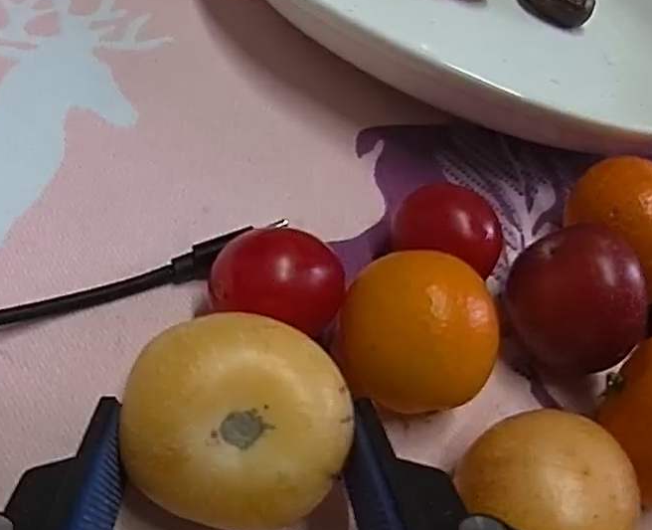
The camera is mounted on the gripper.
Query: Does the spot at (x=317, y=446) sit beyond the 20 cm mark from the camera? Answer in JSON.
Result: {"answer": false}
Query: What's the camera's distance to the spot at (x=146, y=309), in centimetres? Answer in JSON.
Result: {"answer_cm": 14.1}
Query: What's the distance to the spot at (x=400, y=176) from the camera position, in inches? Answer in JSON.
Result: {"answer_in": 7.6}
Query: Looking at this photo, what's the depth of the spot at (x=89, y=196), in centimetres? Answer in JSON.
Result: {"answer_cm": 15.7}
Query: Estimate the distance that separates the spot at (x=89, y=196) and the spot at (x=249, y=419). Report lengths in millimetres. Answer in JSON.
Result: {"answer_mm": 88}
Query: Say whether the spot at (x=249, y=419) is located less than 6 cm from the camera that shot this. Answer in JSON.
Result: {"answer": false}
